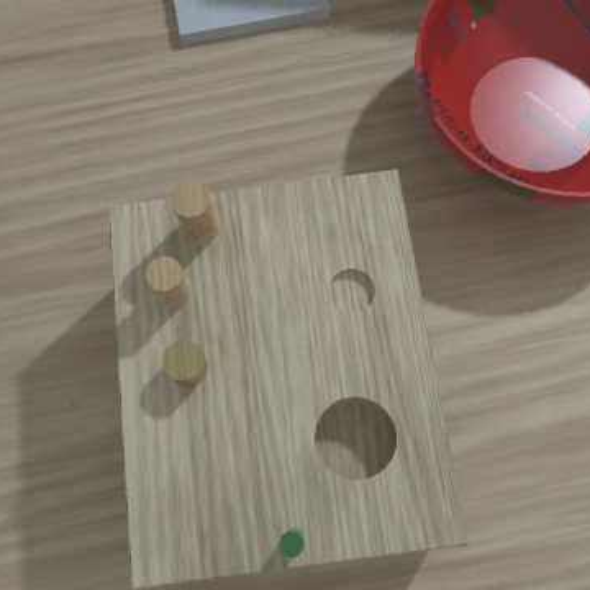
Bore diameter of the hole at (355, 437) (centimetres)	2.7 cm
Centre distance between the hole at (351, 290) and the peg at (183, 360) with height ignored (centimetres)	6.1 cm
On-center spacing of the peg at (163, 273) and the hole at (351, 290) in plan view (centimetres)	6.1 cm
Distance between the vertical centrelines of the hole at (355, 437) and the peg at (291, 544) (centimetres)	3.7 cm
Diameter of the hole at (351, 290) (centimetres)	1.6 cm
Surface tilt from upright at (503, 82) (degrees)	90°
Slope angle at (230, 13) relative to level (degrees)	0°
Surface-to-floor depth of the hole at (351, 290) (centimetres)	0.3 cm
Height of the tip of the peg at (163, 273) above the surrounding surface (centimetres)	2.0 cm
